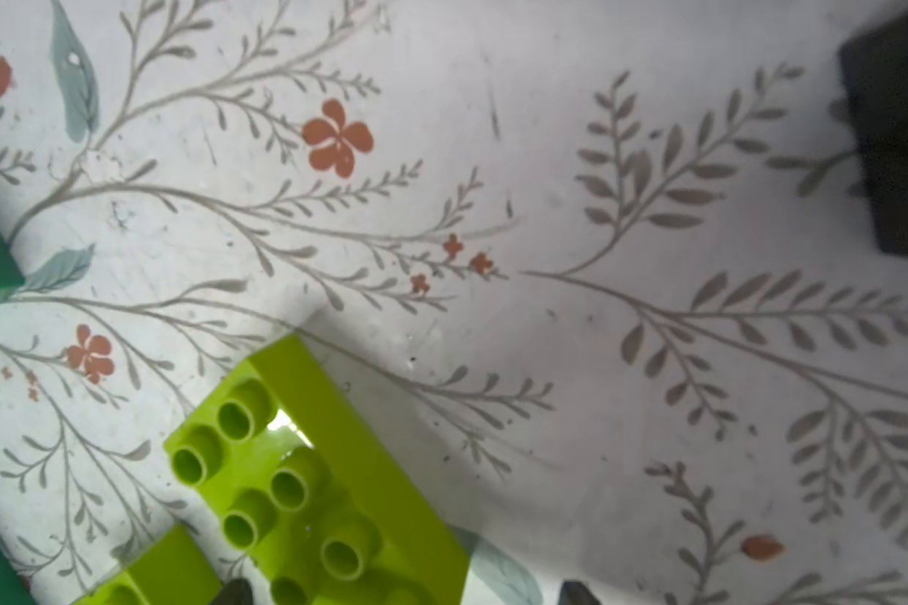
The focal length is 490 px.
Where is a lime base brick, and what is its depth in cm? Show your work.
Pixel: (315, 500)
Endpoints: (257, 563), (392, 457)
Size in the image = sqrt((392 - 257)^2 + (563 - 457)^2) = 172 px
Real size: about 3.6 cm
Depth = focal length * real size / size in the image = 490 * 3.6 / 172 = 10.3 cm
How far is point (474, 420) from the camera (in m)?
0.108
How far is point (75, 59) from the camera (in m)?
0.115
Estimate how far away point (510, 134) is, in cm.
9.2
